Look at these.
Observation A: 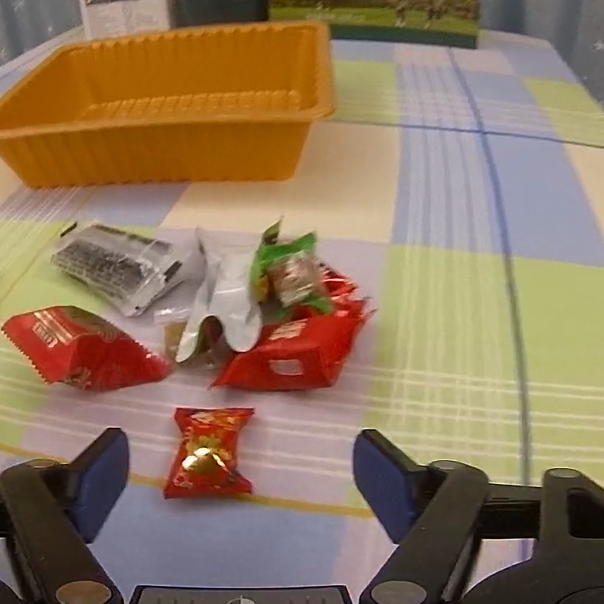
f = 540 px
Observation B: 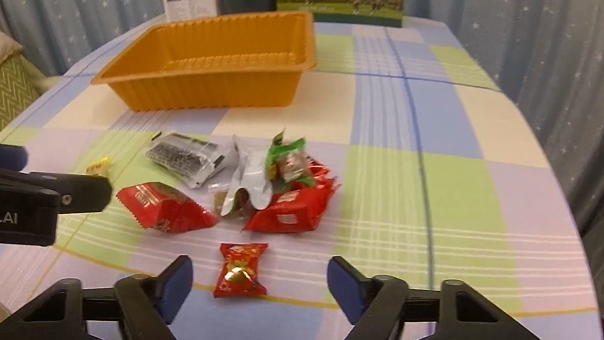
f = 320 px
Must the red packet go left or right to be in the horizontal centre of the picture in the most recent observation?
right

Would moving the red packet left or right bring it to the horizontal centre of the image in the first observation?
right

